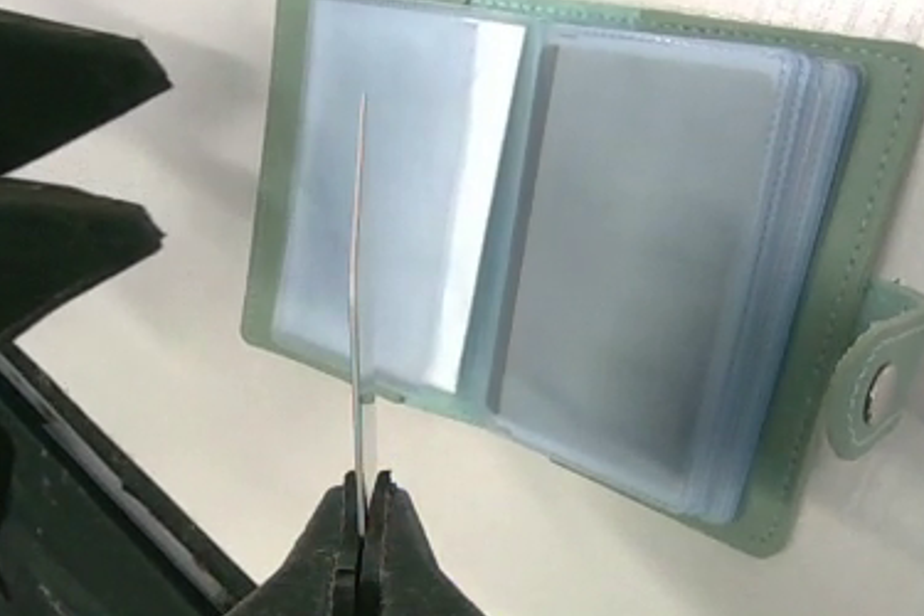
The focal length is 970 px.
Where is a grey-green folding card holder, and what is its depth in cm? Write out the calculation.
Position in the image: (632, 203)
Edges: (562, 462), (624, 8)
Size in pixels = √((624 − 562)² + (462 − 8)²) = 458 px
Real size ≈ 10.1 cm
Distance = focal length × real size ÷ size in pixels = 970 × 10.1 ÷ 458 = 21.4 cm
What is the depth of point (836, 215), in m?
0.182
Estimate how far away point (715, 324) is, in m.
0.194
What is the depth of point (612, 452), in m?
0.214
